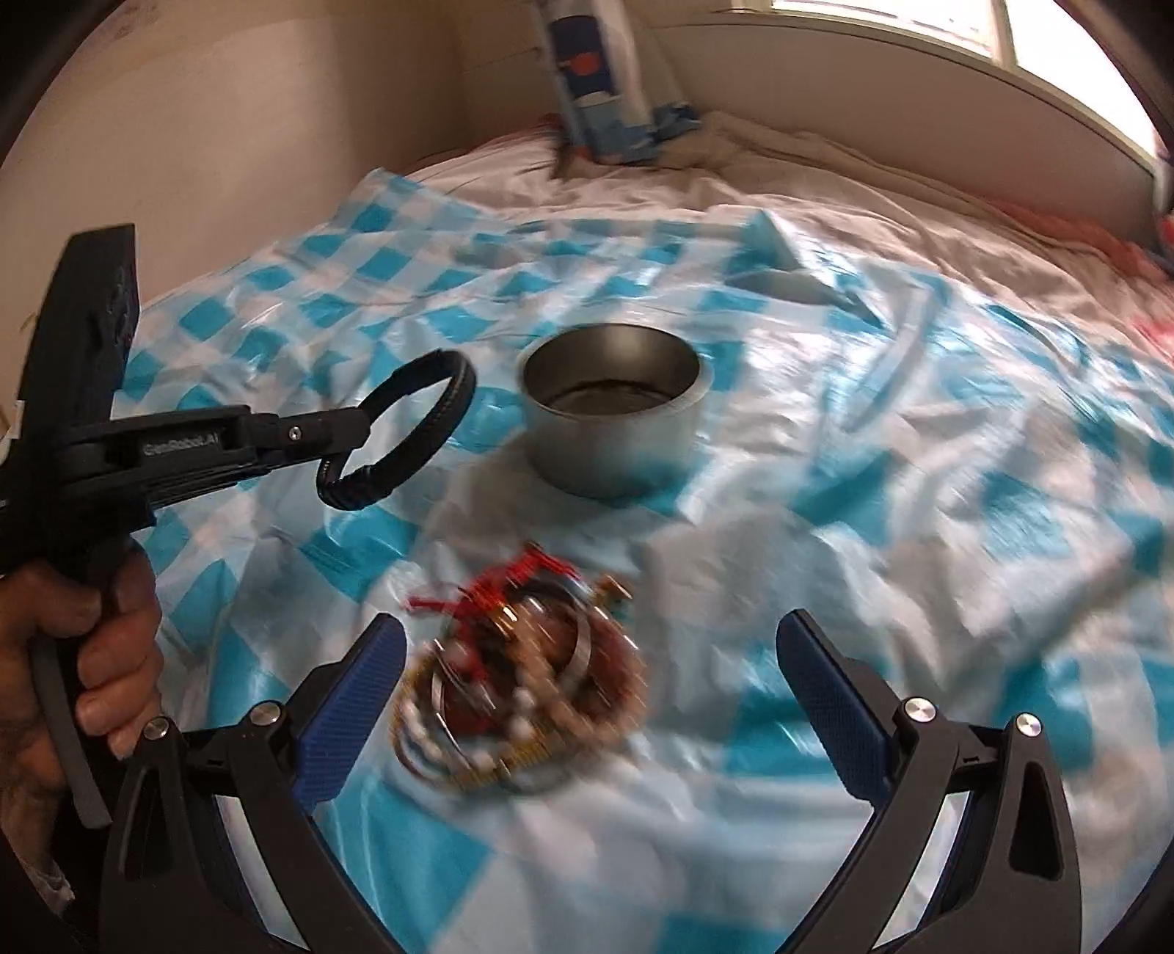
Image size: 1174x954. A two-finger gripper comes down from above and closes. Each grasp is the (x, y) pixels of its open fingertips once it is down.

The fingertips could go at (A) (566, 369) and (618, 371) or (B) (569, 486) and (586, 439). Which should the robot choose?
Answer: B

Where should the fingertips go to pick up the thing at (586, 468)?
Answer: [[655, 403], [730, 401]]

